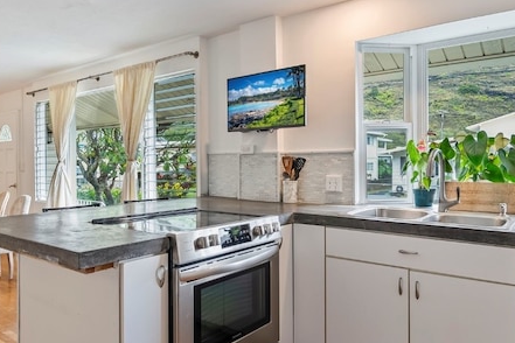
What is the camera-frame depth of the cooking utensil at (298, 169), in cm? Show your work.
Edge pixels: (302, 157), (294, 180)
True size parallel to the image plane ≈ 17.8 cm
Size in the image = √((302 - 294)² + (180 - 157)²) = 24 px
Focal length ≈ 400 px
Depth = focal length × true size / size in the image = 400 × 17.8 / 24 = 296.7 cm
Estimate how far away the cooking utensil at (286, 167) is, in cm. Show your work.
Edge pixels: (287, 155), (287, 179)
True size parallel to the image plane ≈ 17.3 cm
Size in the image = 179 - 155 = 24 px
Depth = focal length × true size / size in the image = 400 × 17.3 / 24 = 288.3 cm
